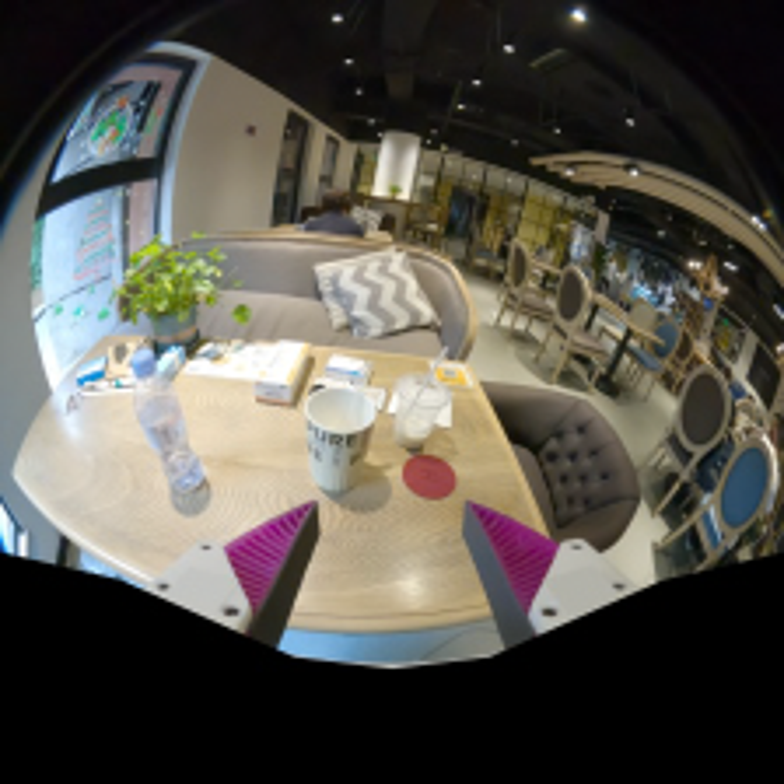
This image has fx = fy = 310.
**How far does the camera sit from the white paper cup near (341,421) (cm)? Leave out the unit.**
42.9

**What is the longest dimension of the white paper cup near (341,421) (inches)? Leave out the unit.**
5.6

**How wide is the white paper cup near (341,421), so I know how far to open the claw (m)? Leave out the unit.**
0.074

